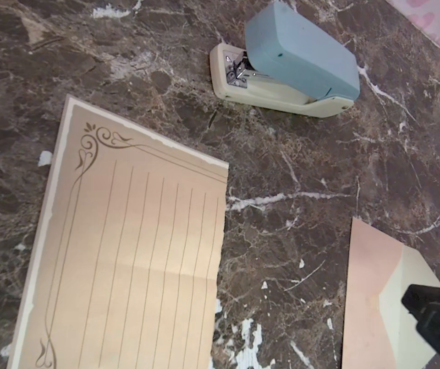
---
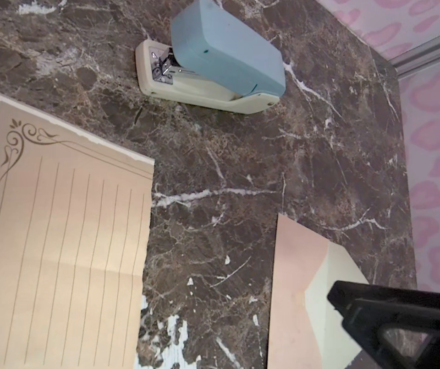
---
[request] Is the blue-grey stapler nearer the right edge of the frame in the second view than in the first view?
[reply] No
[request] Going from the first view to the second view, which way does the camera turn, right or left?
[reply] Right
